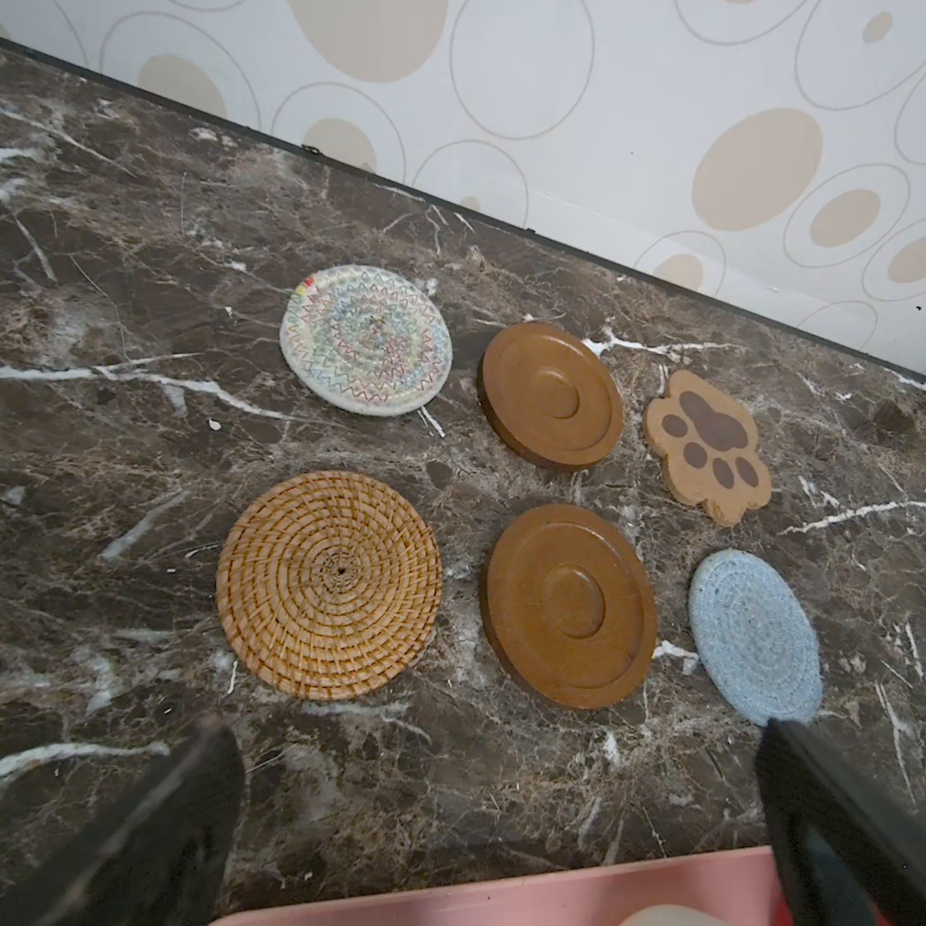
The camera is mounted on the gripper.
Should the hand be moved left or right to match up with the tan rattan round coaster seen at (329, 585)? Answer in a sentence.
Compared with the jaws, the tan rattan round coaster seen at (329, 585) is off to the left.
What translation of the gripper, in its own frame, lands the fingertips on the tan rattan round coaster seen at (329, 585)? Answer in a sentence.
Move the gripper 0.081 m to the left, 0.079 m down and 0.143 m forward.
